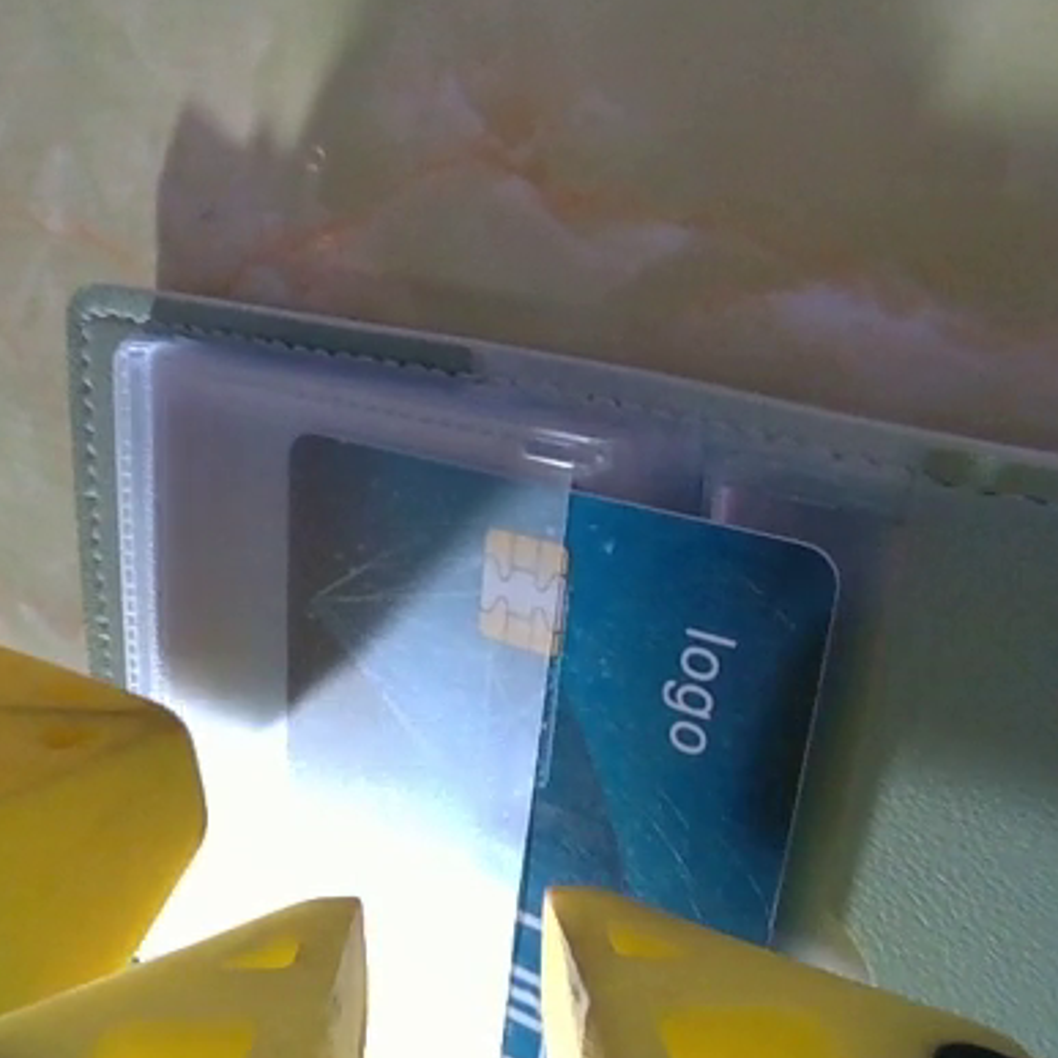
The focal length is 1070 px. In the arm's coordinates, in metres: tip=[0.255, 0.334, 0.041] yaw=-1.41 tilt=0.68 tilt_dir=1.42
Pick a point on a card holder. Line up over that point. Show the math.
Card holder: pixel (1048, 840)
Where the gripper would land: (566, 850)
Offset right in the picture ≈ 0.042 m
Offset up in the picture ≈ 0.013 m
Picture right, in the arm's axes = (cos(yaw), sin(yaw)) = (cos(-1.41), sin(-1.41)) = (0.160, -0.987)
Picture up, in the arm's axes = (-sin(yaw), cos(yaw)) = (0.987, 0.160)
Move = offset right * picture right + offset up * picture up = 0.042 * (0.160, -0.987) + 0.013 * (0.987, 0.160) = (0.020, -0.039) m
Goal = tip + move = (0.255, 0.334) + (0.020, -0.039) = (0.275, 0.295) m
Distance to move = sqrt(0.020^2 + (-0.039)^2) = 0.044 m
Lined up before the move (within 0.02 m)? 0.044 >= 0.02, so no
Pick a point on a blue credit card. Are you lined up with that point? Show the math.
Blue credit card: pixel (695, 619)
Where the gripper would land: (566, 850)
Offset right in the picture ≈ 0.013 m
Offset up in the picture ≈ 0.027 m
Picture right, in the arm's axes = (cos(yaw), sin(yaw)) = (cos(-1.41), sin(-1.41)) = (0.160, -0.987)
Picture up, in the arm's axes = (-sin(yaw), cos(yaw)) = (0.987, 0.160)
Move = offset right * picture right + offset up * picture up = 0.013 * (0.160, -0.987) + 0.027 * (0.987, 0.160) = (0.029, -0.009) m
Goal = tip + move = (0.255, 0.334) + (0.029, -0.009) = (0.284, 0.325) m
Distance to move = sqrt(0.029^2 + (-0.009)^2) = 0.030 m
Lined up (within 0.02 m)? 0.030 >= 0.02, so no
